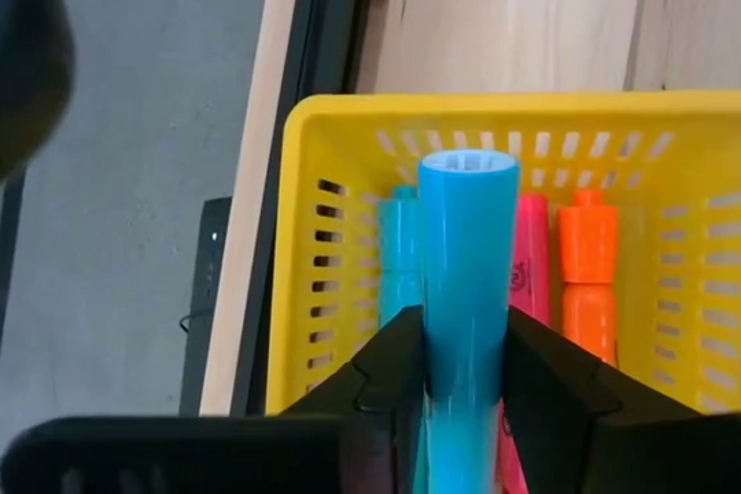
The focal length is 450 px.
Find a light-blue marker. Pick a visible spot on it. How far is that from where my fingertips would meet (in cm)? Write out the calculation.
Where the fingertips would meet: at (464, 329), depth ≈ 11.0 cm
Light-blue marker: at (467, 179), depth ≈ 7.3 cm
Forward = object depth − fingertip depth = 7.3 − 11.0 = -3.7 cm
Right of the fingertips ≈ -0.3 cm
Down from the fingertips ≈ -3.1 cm
Straight-line distance = √(forward² + right² + down²) = √((-3.7)² + (-0.3)² + (-3.1)²) = 4.8 cm
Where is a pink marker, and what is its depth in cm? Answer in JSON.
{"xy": [531, 266], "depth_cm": 13.4}
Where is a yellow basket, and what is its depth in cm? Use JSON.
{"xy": [692, 153], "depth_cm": 10.8}
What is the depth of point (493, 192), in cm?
7.4
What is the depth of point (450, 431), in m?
0.093
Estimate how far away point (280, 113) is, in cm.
16.4
